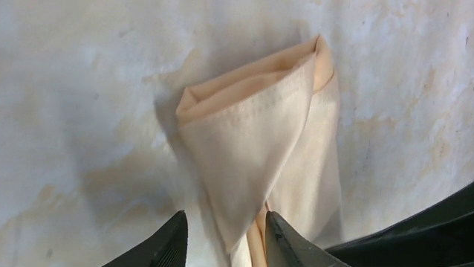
Prompt: If the jaws kept going straight ahead, would they pass within 2 cm of the cloth at [257, 115]? Yes or no?
Response: No.

Prompt: How much more must the gripper move forward for its fingers to be level with the cloth at [257, 115] (centimetres)?
Response: 2.6 cm.

